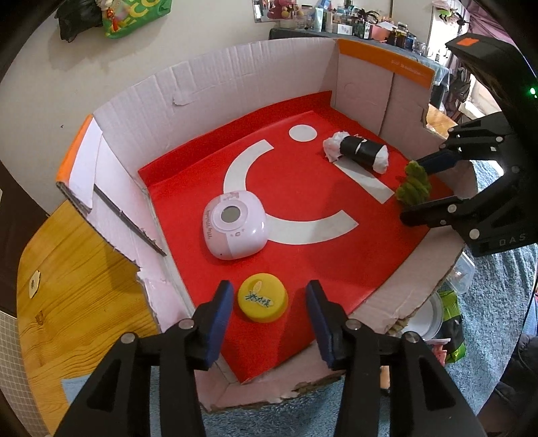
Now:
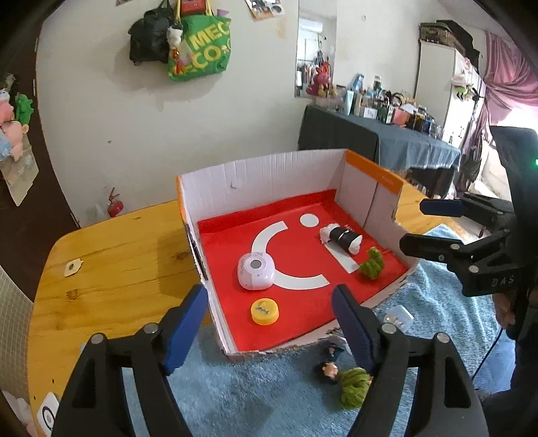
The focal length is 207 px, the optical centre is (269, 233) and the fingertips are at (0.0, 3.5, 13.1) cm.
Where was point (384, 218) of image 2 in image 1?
[409, 123]
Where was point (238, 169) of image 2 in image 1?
[179, 77]
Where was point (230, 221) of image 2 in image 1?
[186, 156]
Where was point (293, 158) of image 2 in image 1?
[263, 51]
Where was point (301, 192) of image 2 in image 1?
[283, 97]
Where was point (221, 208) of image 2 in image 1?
[167, 139]
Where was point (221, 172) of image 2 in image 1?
[153, 87]
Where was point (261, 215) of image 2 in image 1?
[230, 137]
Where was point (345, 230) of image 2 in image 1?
[361, 139]
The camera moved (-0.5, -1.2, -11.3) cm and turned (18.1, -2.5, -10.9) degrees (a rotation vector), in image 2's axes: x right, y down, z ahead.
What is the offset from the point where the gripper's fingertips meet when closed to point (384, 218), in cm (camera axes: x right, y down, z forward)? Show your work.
Match in image 1: (409, 123)
Lens distortion: too large to triangulate
Depth ≈ 29.7 cm
Right of the camera ≈ 18.6 cm
Down from the camera ≈ -2.3 cm
Offset = (right, down, depth) − fingertips = (18.6, -2.3, 29.7) − (0.0, 3.5, 13.1) = (18.6, -5.8, 16.6) cm
Between the fingers? no
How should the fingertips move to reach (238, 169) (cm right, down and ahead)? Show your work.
Match in image 1: (179, 77)
Lens distortion: too large to triangulate
Depth ≈ 28.7 cm
Right of the camera ≈ -4.5 cm
Down from the camera ≈ -9.1 cm
Offset = (right, down, depth) − fingertips = (-4.5, -9.1, 28.7) − (0.0, 3.5, 13.1) = (-4.5, -12.6, 15.6) cm
Between the fingers? no
